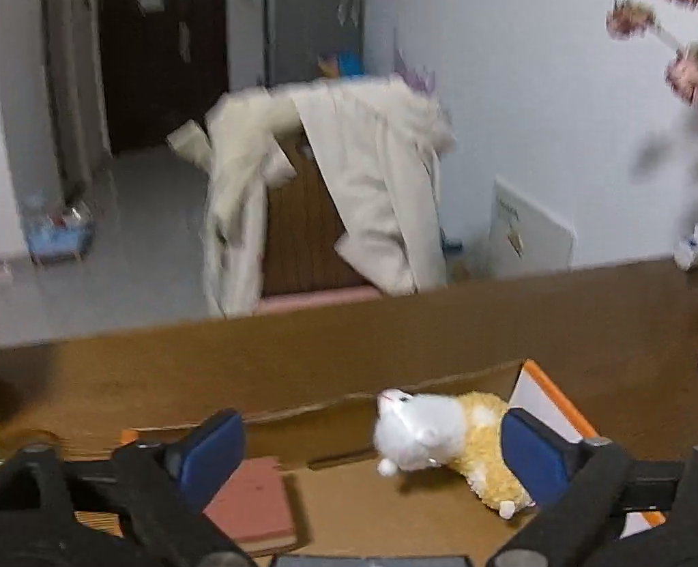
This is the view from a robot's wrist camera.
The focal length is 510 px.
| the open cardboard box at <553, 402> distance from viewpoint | 36.8 centimeters |
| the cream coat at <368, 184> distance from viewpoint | 106.5 centimeters |
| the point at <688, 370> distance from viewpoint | 48.3 centimeters |
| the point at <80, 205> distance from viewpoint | 303.9 centimeters |
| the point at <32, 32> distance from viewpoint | 232.5 centimeters |
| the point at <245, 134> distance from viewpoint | 100.4 centimeters |
